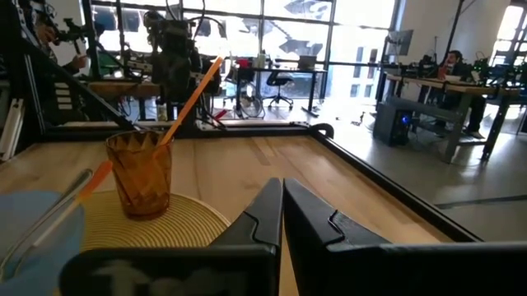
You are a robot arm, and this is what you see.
real length of the cup @ (142, 169), in mm?
127 mm.
Camera distance of the thin utensil handle @ (81, 181), in mm?
298 mm.
How far is the bowl @ (25, 205) to the cup @ (142, 169), in mm?
127 mm.
